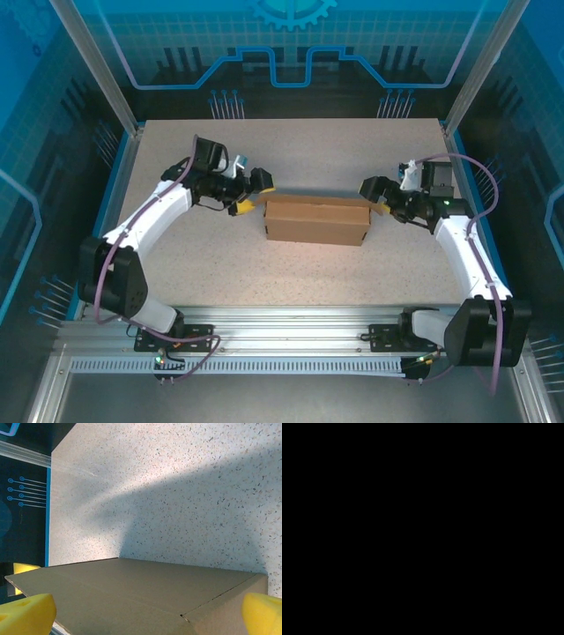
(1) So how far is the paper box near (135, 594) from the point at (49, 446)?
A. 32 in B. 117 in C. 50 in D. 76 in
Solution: A. 32 in
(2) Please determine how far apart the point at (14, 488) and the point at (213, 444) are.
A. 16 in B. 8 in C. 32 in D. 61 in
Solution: C. 32 in
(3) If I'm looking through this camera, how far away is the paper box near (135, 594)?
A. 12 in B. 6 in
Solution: B. 6 in
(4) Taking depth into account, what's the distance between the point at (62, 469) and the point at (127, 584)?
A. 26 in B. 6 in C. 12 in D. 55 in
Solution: A. 26 in
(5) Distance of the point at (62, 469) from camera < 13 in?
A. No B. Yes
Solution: A. No
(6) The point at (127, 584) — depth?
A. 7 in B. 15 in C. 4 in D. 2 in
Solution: A. 7 in
